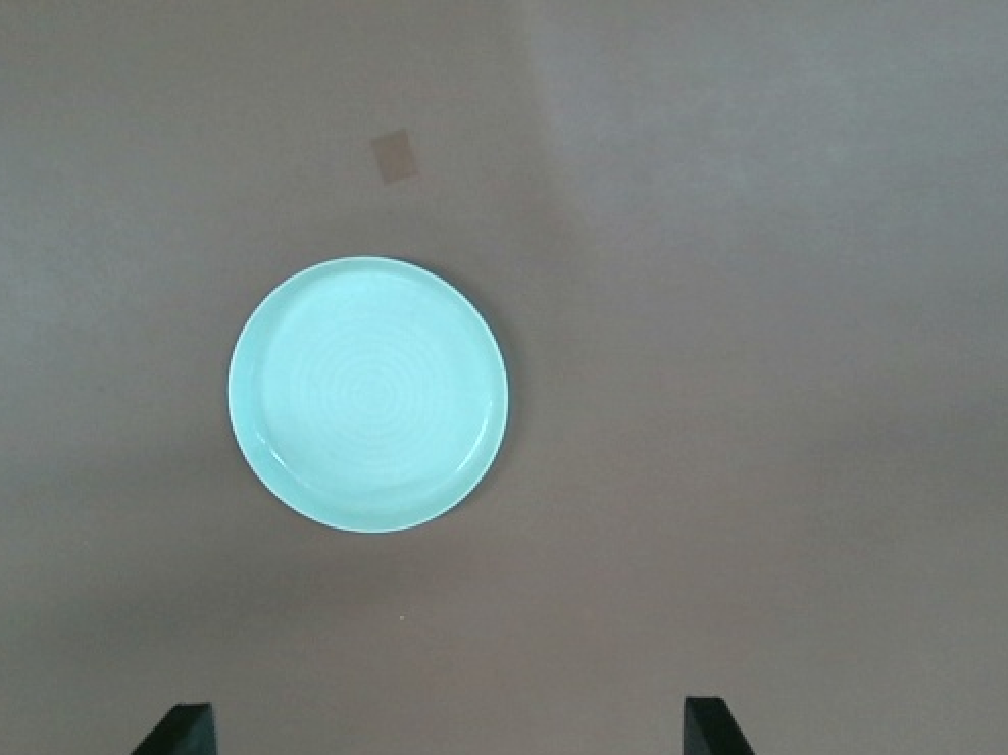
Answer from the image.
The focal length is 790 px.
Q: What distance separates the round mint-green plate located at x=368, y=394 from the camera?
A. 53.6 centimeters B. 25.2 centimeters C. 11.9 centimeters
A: A
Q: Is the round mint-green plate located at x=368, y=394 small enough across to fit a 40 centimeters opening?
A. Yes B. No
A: A
